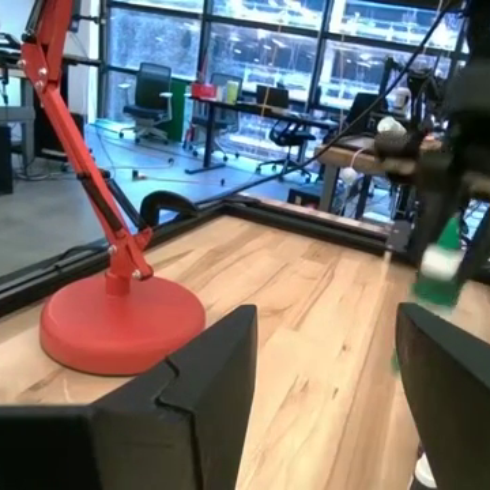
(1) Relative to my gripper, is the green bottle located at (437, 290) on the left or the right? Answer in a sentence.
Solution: To center on the green bottle located at (437, 290), the arm must translate right.
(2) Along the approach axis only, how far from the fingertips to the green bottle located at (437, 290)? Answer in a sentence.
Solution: Measured along the approach axis, the fingertips are short of the green bottle located at (437, 290) by 195 mm.
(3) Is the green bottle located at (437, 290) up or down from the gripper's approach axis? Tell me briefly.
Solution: It's down in the gripper's frame.
